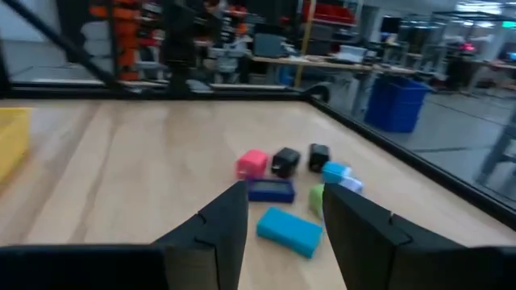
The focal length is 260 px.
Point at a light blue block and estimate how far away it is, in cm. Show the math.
Pixel: (282, 228)
Endpoints: (260, 218), (318, 244)
Apparent size = √((318 - 260)² + (244 - 218)²) = 64 px
True size ≈ 6.2 cm
Distance = focal length · true size / apparent size = 260 · 6.2 / 64 = 25.2 cm
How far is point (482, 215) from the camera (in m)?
0.35
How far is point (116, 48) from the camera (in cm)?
235.0
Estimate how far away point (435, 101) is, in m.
4.89
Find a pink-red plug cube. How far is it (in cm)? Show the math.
Pixel: (251, 163)
Endpoints: (236, 164), (266, 164)
Apparent size = 266 - 236 = 30 px
True size ≈ 4.1 cm
Distance = focal length · true size / apparent size = 260 · 4.1 / 30 = 35.5 cm
